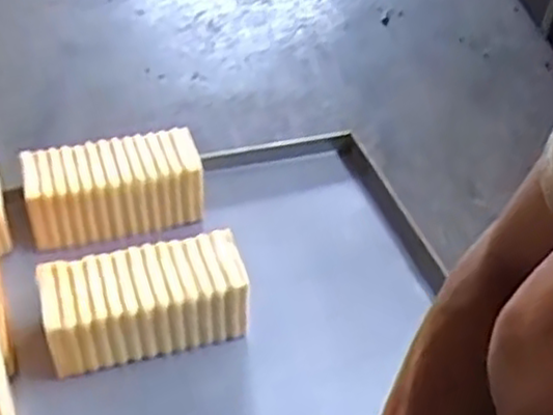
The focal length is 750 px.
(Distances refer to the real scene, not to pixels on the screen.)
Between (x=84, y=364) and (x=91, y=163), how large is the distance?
0.857 feet

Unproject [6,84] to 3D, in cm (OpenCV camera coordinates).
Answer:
(-42.7, -19.5, 119.8)

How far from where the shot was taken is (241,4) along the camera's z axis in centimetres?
129.0

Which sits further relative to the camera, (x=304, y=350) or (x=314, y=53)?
(x=314, y=53)

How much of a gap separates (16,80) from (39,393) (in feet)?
2.110

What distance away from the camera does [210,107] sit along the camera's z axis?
1072 mm

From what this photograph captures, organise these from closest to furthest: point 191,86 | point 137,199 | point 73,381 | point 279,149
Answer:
point 73,381, point 137,199, point 279,149, point 191,86

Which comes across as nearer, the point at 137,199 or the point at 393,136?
the point at 137,199

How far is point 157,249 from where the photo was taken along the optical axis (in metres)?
0.741

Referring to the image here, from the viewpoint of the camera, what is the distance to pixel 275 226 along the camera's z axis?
888mm

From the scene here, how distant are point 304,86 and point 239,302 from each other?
1.556 feet

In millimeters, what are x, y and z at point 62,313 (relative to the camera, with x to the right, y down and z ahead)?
(-211, 105, 747)

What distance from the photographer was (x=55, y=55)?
1151 millimetres

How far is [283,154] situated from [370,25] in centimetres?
40.6

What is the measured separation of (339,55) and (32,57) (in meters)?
0.476

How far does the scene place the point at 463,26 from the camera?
1241mm

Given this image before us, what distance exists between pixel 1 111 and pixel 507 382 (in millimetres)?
1066

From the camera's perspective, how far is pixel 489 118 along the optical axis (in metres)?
1.111

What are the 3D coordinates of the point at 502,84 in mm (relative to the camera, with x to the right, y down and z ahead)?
(348, -189, 1147)

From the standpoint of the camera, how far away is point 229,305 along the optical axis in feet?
2.376

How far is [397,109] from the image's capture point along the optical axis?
107.9 centimetres

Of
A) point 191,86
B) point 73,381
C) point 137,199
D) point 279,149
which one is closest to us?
point 73,381
